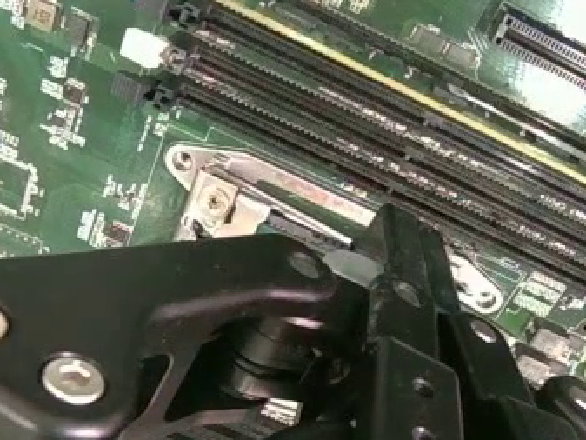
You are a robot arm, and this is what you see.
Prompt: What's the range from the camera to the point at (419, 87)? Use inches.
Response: 6.9 in from the camera.

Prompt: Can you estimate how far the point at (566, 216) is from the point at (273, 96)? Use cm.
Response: Just about 8.5 cm.

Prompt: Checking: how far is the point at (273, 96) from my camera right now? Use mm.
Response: It's roughly 181 mm from the lens.

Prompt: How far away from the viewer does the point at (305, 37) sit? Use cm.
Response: Depth: 17.0 cm.

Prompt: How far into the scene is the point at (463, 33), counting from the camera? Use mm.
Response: 171 mm or so.

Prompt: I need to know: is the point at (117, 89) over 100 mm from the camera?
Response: Yes

